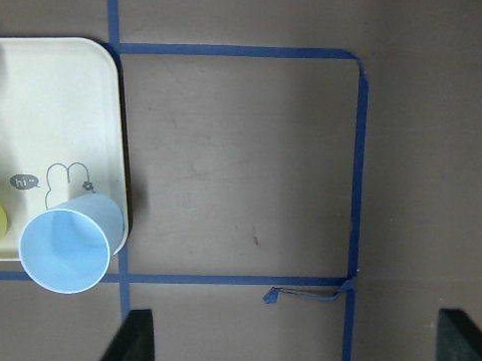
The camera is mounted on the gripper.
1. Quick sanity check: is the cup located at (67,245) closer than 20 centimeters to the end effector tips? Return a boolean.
False
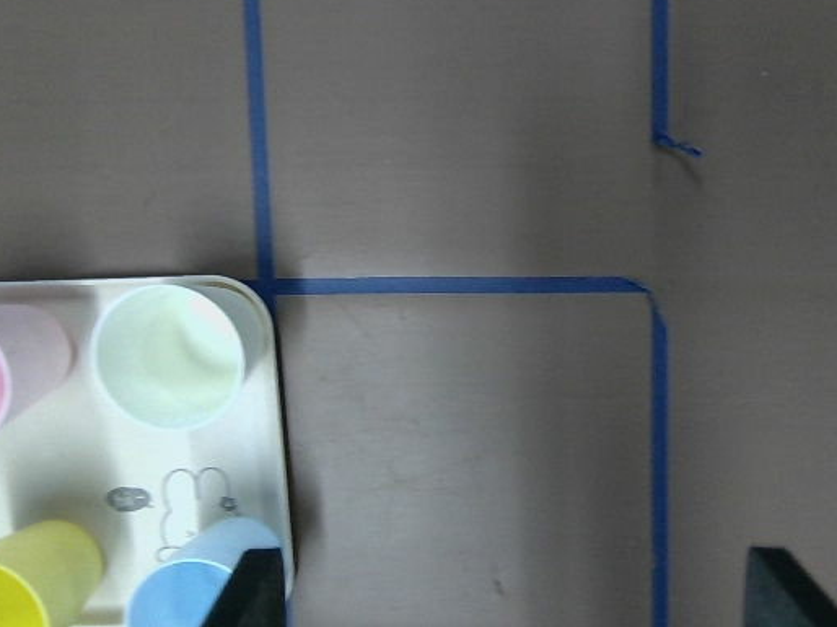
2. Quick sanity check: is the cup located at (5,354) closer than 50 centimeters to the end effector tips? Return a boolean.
True
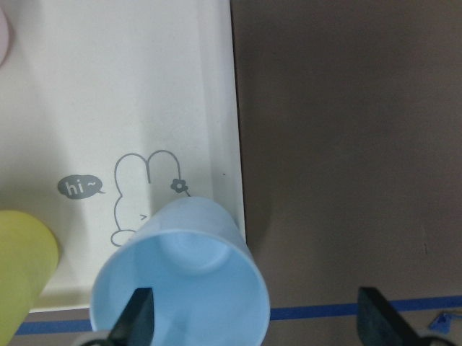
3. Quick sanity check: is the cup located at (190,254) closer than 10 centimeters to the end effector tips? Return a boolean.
True
